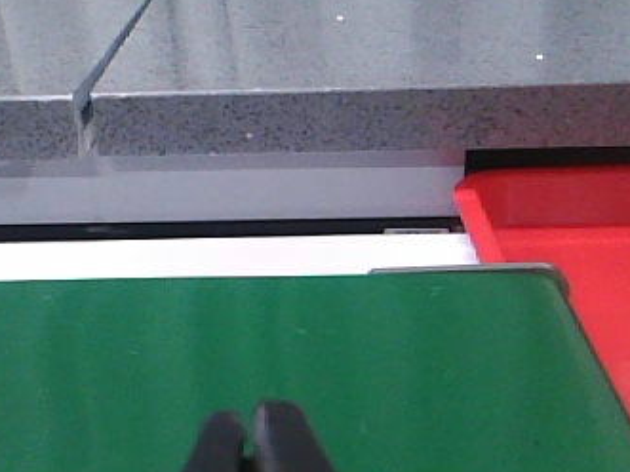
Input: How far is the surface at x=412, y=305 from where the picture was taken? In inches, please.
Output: 14.4in
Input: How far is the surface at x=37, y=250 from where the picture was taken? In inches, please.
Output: 21.9in
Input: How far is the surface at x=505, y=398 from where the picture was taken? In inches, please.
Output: 12.4in
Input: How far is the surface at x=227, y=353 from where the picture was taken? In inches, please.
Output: 13.3in
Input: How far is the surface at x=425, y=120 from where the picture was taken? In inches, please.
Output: 20.7in
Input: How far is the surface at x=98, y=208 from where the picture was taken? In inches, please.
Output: 22.4in
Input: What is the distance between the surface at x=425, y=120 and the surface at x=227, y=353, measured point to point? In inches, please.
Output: 9.3in
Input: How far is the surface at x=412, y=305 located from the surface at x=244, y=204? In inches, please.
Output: 8.7in
